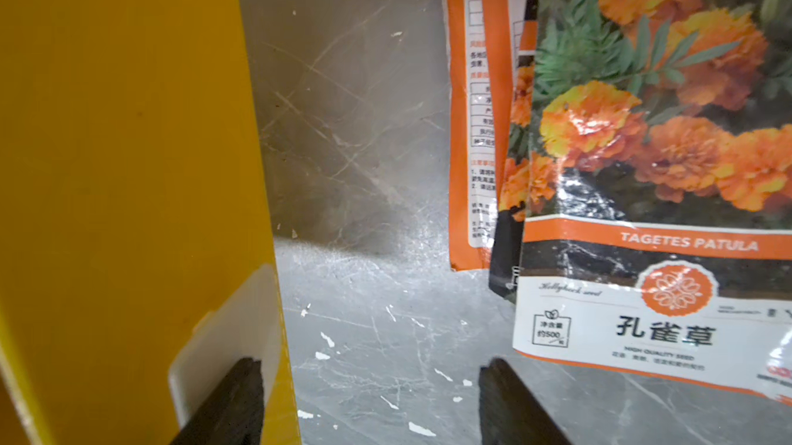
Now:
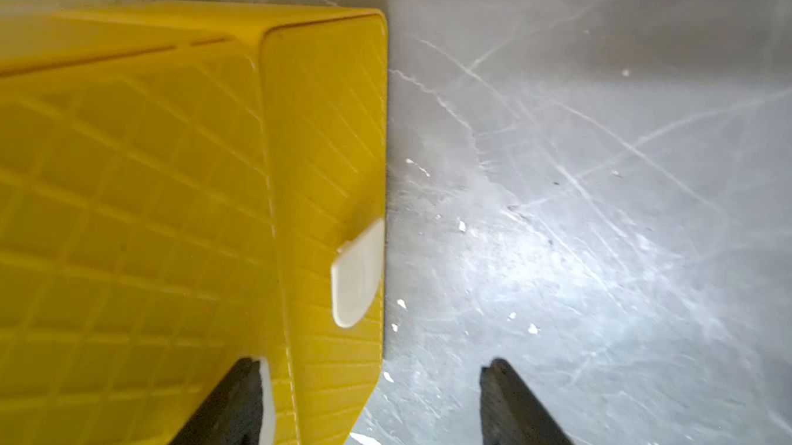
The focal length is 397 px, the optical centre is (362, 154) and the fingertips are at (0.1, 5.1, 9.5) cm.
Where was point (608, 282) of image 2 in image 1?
[326, 178]
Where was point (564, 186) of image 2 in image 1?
[282, 107]
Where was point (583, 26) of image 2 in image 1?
out of view
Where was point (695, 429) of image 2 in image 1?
[407, 282]
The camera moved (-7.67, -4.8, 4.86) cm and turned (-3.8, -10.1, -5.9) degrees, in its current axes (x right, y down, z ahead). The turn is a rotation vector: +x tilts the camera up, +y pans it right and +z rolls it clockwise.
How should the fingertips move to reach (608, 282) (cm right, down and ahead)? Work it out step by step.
In image 1: (326, 178)
Lens distortion: small
Corrected for the turn = (326, 178) rotated by (3.8, 10.1, 5.9) degrees = (395, 151)
Shift in x = 395 - 608 = -213 px
Pixels from centre = 395 - 362 = 33 px
Depth = (focal length * move right - pixels from centre * move ahead) / shift = (397 * (-7.67) - 33 * 4.86) / (-213) = (-3044.99 - 160.38) / (-213) = -3205.37 / (-213) = 15.0 cm
Right of the camera ≈ 9.3 cm
Down from the camera ≈ 4.5 cm
Offset = (right, down, depth) - fingertips = (9.3, 4.5, 15.0) - (0.1, 5.1, 9.5) = (9.2, -0.6, 5.5) cm
Would the fingertips close on that exact spot? no
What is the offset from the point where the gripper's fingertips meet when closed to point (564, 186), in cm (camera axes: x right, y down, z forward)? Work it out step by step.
In image 1: (282, 107)
Lens distortion: small
Corrected for the turn = (282, 107) rotated by (3.8, 10.1, 5.9) degrees = (359, 77)
Shift in x = 359 - 564 = -205 px
Pixels from centre = 359 - 362 = -3 px
Depth = (focal length * move right - pixels from centre * move ahead) / shift = (397 * (-7.67) - (-3) * 4.86) / (-205) = (-3044.99 - (-14.58)) / (-205) = -3030.41 / (-205) = 14.8 cm
Right of the camera = (x - centre x) * depth / focal length = (564 - 362) * 14.8 / 397 = 7.5 cm
Down from the camera = (y - centre y) * depth / focal length = (186 - 154) * 14.8 / 397 = 1.2 cm
Offset = (right, down, depth) - fingertips = (7.5, 1.2, 14.8) - (0.1, 5.1, 9.5) = (7.4, -3.9, 5.3) cm
Would the fingertips close on that exact spot? no
